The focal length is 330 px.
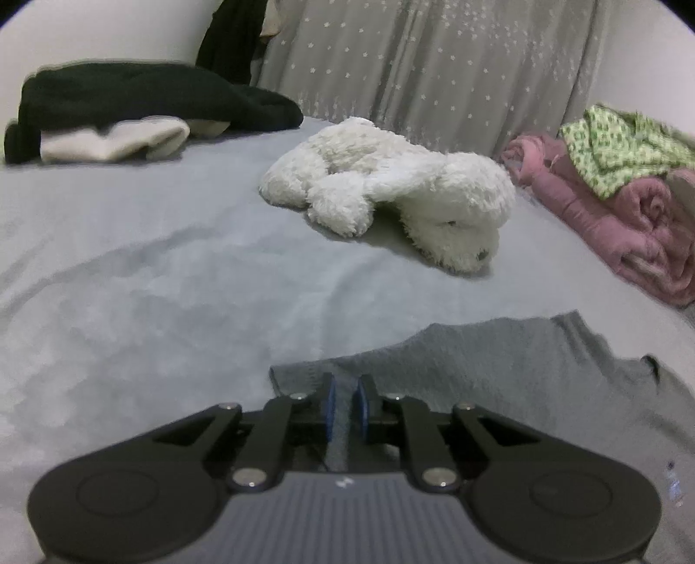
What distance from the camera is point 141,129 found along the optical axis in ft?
1.14

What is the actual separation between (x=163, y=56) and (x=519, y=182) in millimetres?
2121

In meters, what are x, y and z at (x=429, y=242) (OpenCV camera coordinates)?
(0.082, -0.062, 0.302)

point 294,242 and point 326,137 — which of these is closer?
point 294,242

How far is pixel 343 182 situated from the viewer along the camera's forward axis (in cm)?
29.5

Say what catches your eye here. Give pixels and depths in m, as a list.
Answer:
- bed [152, 269]: 0.187 m
- grey shirt [499, 360]: 0.192 m
- white plush toy [391, 191]: 0.277 m

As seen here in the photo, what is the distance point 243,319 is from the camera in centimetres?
17.7

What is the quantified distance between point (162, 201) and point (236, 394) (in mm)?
235

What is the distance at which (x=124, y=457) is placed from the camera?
0.181ft

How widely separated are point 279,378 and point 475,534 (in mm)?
122

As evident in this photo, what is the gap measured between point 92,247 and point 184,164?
243mm

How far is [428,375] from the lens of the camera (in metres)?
0.17

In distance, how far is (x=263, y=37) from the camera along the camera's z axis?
61.31 inches

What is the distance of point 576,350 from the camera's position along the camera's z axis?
231mm

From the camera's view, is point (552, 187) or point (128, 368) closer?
point (128, 368)

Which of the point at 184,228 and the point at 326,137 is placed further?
the point at 326,137

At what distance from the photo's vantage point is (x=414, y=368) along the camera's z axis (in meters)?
0.17

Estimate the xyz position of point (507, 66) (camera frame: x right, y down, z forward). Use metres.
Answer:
(1.051, -1.553, 1.467)
